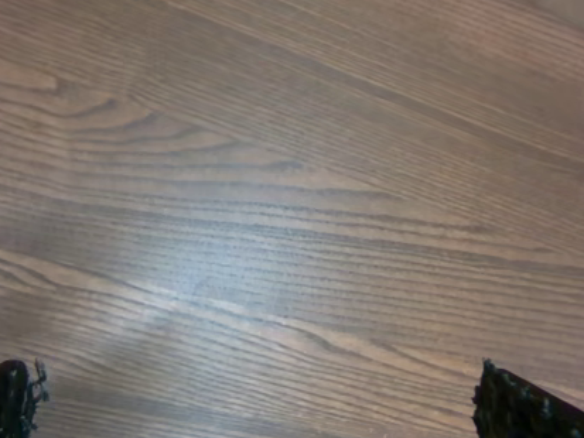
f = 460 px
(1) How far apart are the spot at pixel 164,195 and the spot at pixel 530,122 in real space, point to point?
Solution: The distance is about 14.3 inches.
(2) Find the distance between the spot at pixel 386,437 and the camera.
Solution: Roughly 13.7 inches from the viewpoint.
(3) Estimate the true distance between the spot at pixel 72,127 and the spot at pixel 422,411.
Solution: That's roughly 13.2 inches.
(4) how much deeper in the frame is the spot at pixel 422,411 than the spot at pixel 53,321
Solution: That's about 3.2 inches.
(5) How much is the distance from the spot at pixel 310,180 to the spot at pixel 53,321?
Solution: Best guess: 8.2 inches.
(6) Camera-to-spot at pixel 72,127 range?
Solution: The camera is 12.1 inches from the spot at pixel 72,127.
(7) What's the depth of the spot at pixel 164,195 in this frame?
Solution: I'd say 12.7 inches.
